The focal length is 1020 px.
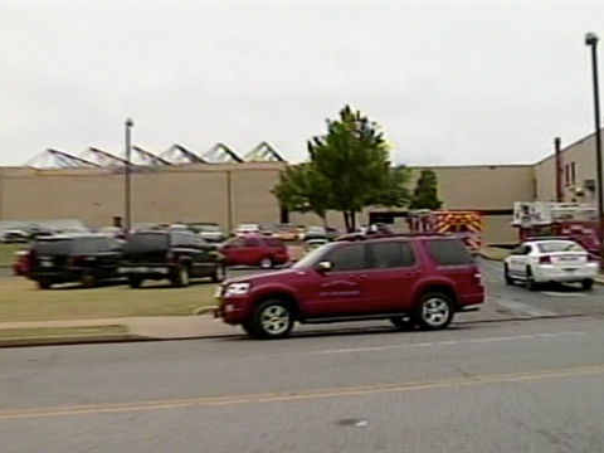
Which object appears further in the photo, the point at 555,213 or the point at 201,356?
the point at 555,213

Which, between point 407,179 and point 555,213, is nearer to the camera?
point 555,213

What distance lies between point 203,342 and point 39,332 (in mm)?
3487

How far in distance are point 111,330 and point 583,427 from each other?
39.1 feet

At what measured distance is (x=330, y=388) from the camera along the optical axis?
11.0 metres

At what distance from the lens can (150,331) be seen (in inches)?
743

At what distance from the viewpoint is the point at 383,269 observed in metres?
18.1

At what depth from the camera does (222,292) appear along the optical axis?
18.0 m

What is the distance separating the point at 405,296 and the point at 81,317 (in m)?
7.54

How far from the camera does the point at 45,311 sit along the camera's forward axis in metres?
23.3

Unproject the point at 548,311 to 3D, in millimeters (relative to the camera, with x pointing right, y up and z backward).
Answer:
(5262, -1817, -21788)

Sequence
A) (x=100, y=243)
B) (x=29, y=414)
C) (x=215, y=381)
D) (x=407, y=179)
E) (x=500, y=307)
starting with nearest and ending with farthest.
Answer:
(x=29, y=414), (x=215, y=381), (x=500, y=307), (x=100, y=243), (x=407, y=179)

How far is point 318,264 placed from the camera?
702 inches

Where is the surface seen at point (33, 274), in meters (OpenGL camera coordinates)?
(-8.27, -1.49, -31.63)

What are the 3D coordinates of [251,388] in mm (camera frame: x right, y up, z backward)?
(-563, -1786, -11308)

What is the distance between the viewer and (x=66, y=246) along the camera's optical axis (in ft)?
104

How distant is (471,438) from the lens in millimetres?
8056

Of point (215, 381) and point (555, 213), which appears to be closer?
point (215, 381)

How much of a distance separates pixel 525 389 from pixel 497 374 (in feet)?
4.13

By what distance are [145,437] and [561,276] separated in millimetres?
20979

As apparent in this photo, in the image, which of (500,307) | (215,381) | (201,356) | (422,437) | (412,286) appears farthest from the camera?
(500,307)

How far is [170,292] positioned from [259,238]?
18055mm

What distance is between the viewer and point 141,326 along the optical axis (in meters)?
19.6
